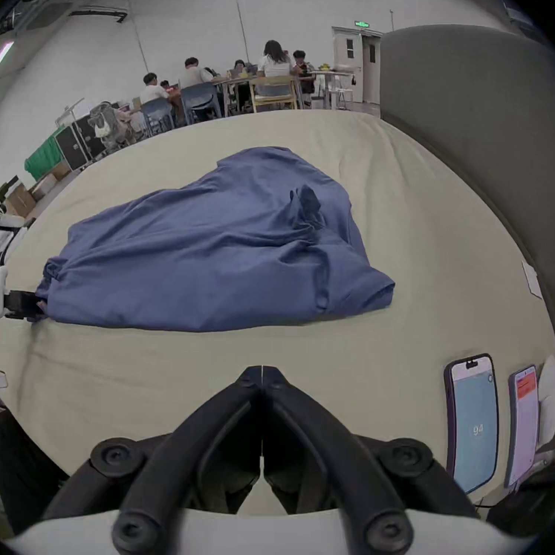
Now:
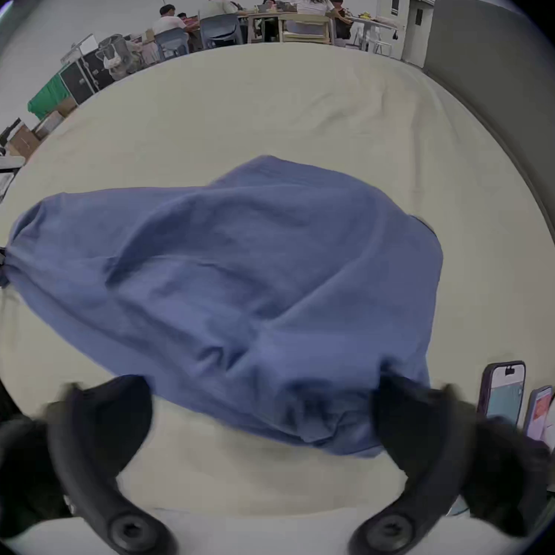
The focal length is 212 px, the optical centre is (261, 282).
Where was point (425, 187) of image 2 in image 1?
[375, 241]
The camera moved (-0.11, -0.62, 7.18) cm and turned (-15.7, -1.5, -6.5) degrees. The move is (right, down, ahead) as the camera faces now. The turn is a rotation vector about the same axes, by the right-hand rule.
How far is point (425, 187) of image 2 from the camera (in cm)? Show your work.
Match in image 1: (375, 241)
Lens distortion: too large to triangulate
Depth by eye ≈ 17.1 cm
